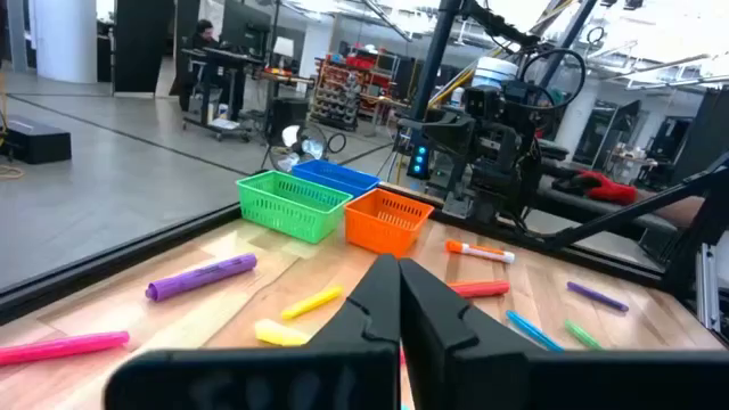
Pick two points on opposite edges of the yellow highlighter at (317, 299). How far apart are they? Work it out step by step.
Physical span ≈ 5.7 cm
Edge pixels: (282, 316), (341, 289)
Span in pixels = √((341 - 282)² + (316 - 289)²) = 65 px
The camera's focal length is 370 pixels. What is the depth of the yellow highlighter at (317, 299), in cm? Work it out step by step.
Depth = focal length × physical span / span in pixels = 370 × 5.7 / 65 = 32.4 cm
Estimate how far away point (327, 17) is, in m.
3.342
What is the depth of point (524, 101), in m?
0.535
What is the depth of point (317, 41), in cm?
343.9
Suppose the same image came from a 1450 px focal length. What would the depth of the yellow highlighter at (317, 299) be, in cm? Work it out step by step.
Depth = focal length × physical span / span in pixels = 1450 × 5.7 / 65 = 127.2 cm
